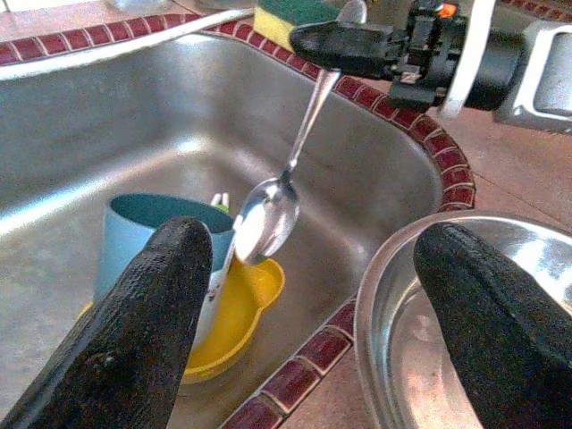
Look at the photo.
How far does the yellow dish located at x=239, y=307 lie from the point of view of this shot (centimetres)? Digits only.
28.9
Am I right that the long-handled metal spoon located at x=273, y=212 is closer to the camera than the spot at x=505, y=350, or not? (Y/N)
N.
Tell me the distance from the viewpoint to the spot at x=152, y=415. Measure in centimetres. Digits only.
6.8
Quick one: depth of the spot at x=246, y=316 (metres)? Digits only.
0.284
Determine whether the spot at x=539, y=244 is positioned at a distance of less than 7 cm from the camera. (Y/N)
N.
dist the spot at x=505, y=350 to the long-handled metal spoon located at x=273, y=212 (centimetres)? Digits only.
20.0
